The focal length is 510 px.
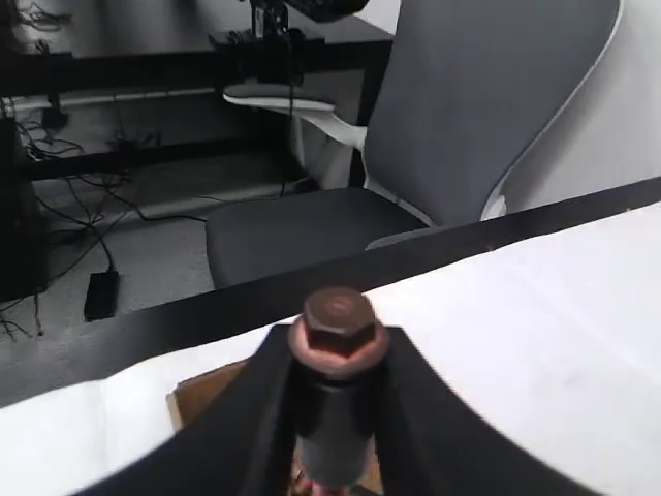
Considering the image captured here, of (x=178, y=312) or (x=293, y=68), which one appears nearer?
(x=178, y=312)

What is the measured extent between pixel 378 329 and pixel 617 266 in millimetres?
537

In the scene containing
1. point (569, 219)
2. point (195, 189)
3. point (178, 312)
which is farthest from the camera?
point (195, 189)

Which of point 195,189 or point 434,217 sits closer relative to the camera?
point 434,217

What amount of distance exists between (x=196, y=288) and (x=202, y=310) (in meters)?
1.069

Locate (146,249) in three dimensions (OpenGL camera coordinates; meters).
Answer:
(-0.583, -0.074, -1.612)

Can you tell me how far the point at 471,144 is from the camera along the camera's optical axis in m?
0.892

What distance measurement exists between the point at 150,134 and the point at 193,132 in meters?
0.181

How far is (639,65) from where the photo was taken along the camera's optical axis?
0.755 metres

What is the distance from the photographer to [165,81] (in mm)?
1072

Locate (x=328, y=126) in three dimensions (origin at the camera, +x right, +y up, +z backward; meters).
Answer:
(-0.006, 0.234, -1.201)

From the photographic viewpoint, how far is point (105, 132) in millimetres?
2194

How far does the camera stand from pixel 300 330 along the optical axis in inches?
4.20

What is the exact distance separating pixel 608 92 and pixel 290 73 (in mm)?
637

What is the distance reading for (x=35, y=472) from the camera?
1.066 feet

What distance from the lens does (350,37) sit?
1229 millimetres

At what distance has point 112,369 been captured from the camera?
0.397m

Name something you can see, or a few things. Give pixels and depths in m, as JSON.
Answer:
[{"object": "bolt", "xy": [338, 330], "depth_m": 0.099}]
